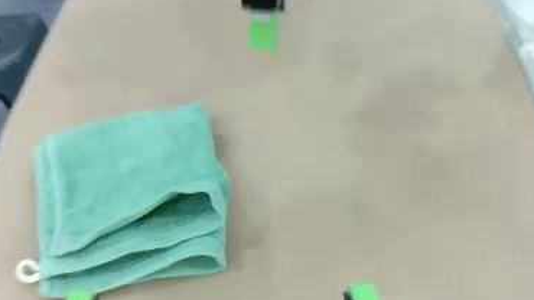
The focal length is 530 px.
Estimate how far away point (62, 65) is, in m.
0.614
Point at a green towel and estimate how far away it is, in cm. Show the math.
Position in the image: (132, 186)
Edges: (38, 215), (229, 183)
Span in the image = √((229 − 38)² + (215 − 183)²) = 194 px
Actual span ≈ 17.6 cm
Distance = focal length × actual span / span in the image = 530 × 17.6 / 194 = 48.1 cm
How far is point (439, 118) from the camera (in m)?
0.517
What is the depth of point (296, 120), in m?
0.530
